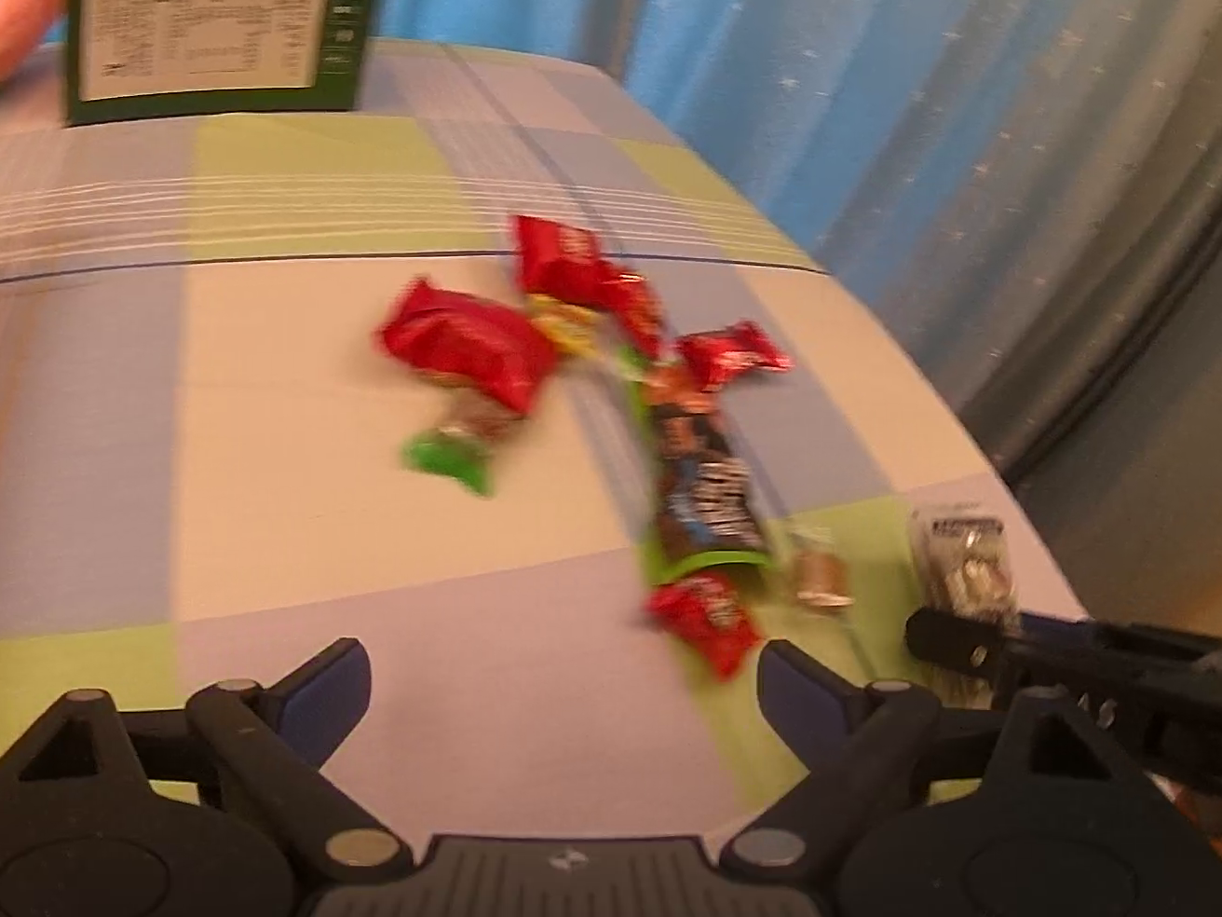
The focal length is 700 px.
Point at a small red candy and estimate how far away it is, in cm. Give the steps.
Position in the image: (696, 607)
Edges: (672, 582), (746, 651)
Span in the image = √((746 - 672)² + (651 - 582)²) = 101 px
Real span ≈ 3.2 cm
Depth = focal length × real span / span in the image = 700 × 3.2 / 101 = 22.2 cm
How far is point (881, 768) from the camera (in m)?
0.072
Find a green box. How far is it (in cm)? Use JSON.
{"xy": [236, 14], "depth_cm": 31.9}
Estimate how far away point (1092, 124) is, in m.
0.684
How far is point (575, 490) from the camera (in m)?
0.248
